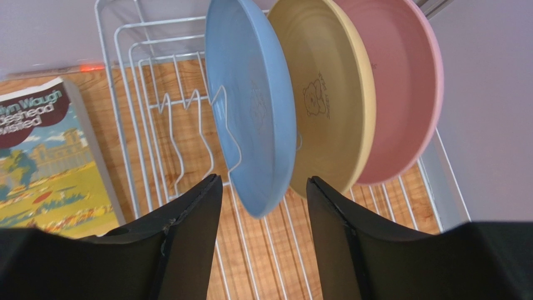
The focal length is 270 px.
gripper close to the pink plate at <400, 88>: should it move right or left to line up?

right

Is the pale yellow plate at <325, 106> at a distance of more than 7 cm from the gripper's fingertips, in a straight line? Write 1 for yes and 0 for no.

1

